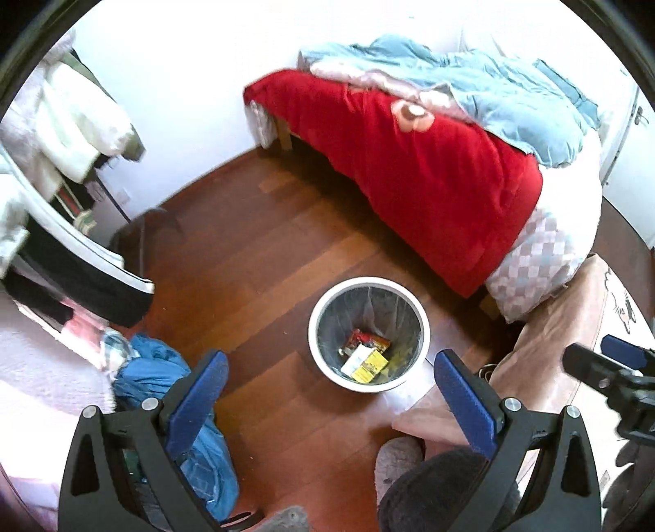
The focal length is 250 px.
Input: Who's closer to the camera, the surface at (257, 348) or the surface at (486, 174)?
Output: the surface at (486, 174)
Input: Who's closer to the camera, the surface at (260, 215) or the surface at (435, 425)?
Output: the surface at (435, 425)
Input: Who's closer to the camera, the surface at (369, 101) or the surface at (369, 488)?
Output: the surface at (369, 488)
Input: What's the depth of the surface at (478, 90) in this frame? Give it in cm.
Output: 52.0 cm
